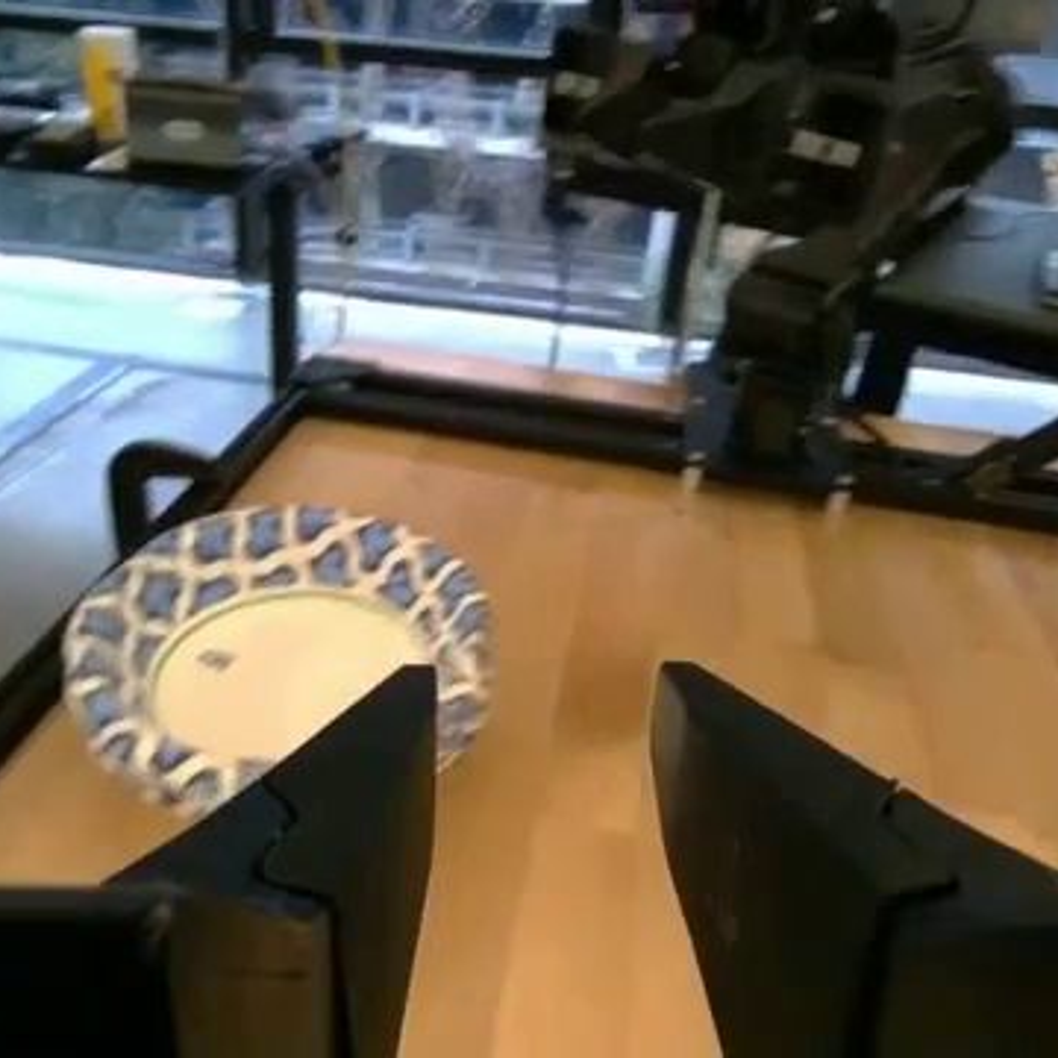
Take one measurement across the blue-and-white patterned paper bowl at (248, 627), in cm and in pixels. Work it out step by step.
Real span ≈ 18.7 cm
Opposite edges: (67, 691), (488, 609)
Span in pixels = √((488 − 67)² + (691 − 609)²) = 429 px
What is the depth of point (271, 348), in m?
2.306
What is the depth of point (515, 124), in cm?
309.1
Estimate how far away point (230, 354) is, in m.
3.016
